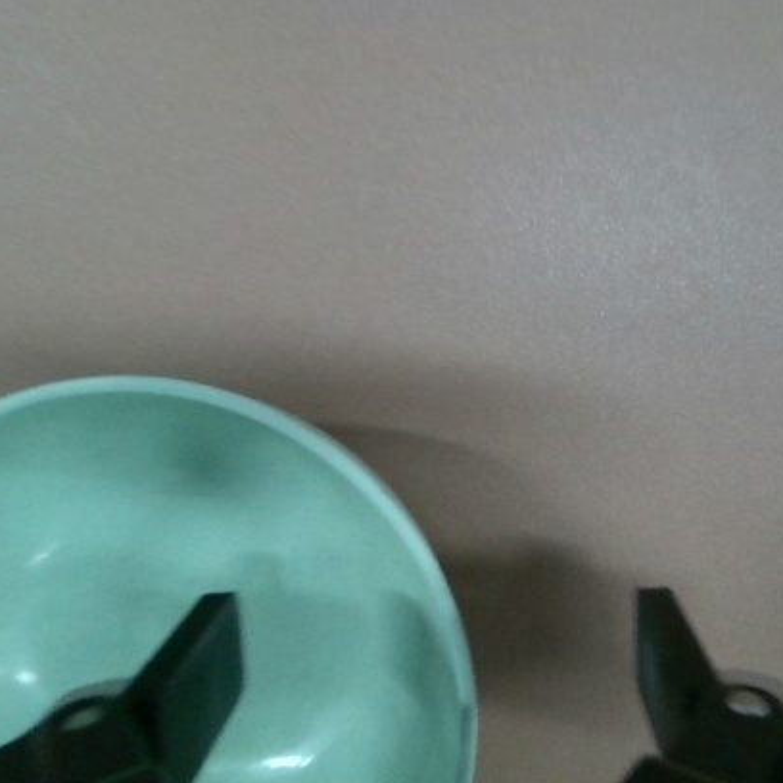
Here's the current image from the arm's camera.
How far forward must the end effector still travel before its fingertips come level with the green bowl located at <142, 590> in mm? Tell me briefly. Around 27 mm forward.
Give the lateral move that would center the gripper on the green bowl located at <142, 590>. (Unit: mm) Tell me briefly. Maybe 79 mm left.
